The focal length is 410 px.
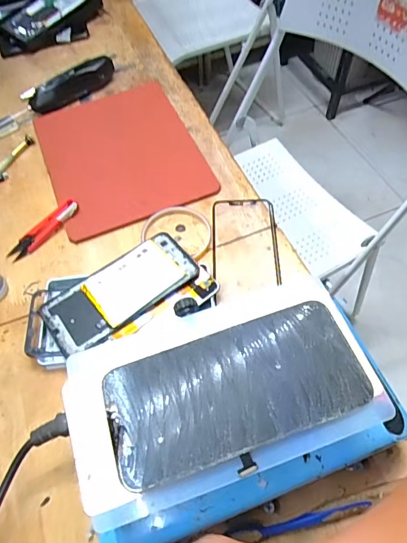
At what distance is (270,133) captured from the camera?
1.520 m

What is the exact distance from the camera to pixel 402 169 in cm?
143.3

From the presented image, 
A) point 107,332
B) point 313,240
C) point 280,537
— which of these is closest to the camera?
point 280,537

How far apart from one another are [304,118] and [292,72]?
0.254 metres

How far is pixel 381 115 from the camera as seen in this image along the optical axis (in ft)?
5.184

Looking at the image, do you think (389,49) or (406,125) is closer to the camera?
(389,49)

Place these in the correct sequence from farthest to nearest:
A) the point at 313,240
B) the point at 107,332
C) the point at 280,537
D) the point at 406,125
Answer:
1. the point at 406,125
2. the point at 313,240
3. the point at 107,332
4. the point at 280,537

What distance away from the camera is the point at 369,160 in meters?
1.457

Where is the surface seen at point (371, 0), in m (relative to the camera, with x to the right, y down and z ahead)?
(0.270, -0.435, 0.650)

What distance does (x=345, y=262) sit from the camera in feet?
2.636

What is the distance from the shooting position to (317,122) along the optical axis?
1.557 metres

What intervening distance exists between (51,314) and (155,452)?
0.229 metres

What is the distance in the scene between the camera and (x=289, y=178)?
0.916 m

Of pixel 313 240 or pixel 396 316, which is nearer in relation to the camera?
pixel 313 240

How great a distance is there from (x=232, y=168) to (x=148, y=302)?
0.763ft

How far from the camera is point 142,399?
249mm

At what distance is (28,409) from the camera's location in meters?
0.383

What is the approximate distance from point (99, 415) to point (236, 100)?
1.683 metres

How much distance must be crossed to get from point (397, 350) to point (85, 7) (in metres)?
1.112

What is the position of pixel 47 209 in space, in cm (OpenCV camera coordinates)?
(-19.6, -7.8, 51.0)

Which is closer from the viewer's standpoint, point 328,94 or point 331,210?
point 331,210

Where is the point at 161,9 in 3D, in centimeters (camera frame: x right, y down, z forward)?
(-11.9, -74.8, 115.6)

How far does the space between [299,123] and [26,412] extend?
1471 mm
